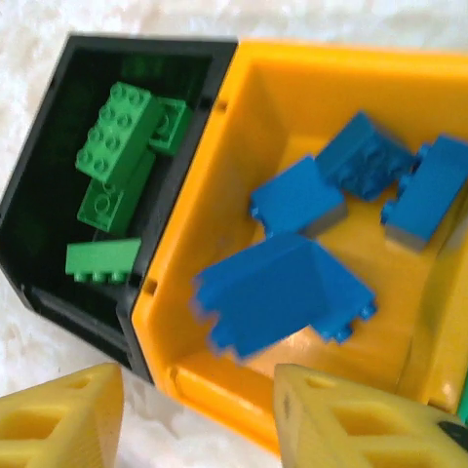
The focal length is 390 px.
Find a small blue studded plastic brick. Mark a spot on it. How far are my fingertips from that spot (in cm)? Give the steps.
Where the fingertips would meet: at (198, 383), depth ≈ 9.3 cm
Small blue studded plastic brick: at (411, 218), depth ≈ 17.2 cm
Ahead = object depth − fingertip depth = 17.2 − 9.3 = 7.9 cm
Right of the fingertips ≈ 9.7 cm
Down from the fingertips ≈ -4.4 cm
Total distance = √(ahead² + right² + down²) = √(7.9² + 9.7² + (-4.4)²) = 13.3 cm
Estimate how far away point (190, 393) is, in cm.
19.2
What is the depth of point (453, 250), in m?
0.143
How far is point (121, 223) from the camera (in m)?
0.266
